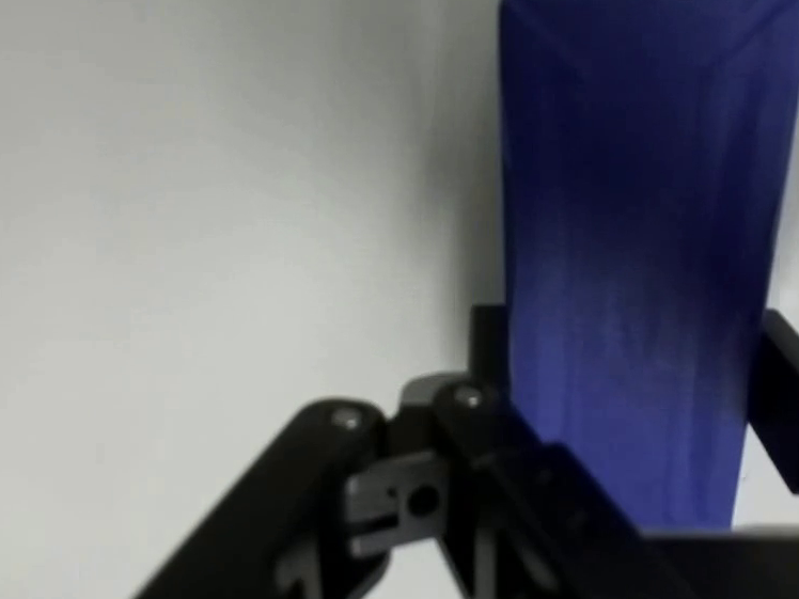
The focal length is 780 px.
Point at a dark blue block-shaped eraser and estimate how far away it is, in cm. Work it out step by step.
Location: (649, 43)
Opposite edges: (506, 242), (773, 242)
Size in pixels = 773 − 506 = 267 px
Actual size ≈ 4.9 cm
Distance from the camera = focal length × actual size ÷ size in pixels = 780 × 4.9 ÷ 267 = 14.3 cm
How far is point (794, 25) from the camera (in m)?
0.128
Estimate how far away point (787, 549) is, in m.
0.093
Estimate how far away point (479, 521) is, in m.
0.103
